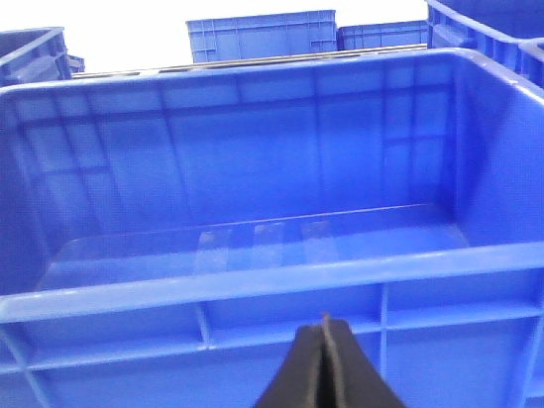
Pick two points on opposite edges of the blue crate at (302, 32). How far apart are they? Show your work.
True size ≈ 41.4 cm
Edges: (191, 41), (335, 30)
Size in the image = √((335 − 191)² + (41 − 30)²) = 144 px
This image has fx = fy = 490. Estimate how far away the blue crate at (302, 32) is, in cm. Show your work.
Depth = focal length × true size / size in the image = 490 × 41.4 / 144 = 140.9 cm
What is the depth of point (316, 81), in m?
0.442
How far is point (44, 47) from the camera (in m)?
0.631
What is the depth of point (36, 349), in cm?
18.4
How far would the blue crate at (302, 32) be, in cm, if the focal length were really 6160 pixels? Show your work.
Depth = focal length × true size / size in the image = 6160 × 41.4 / 144 = 1771.0 cm
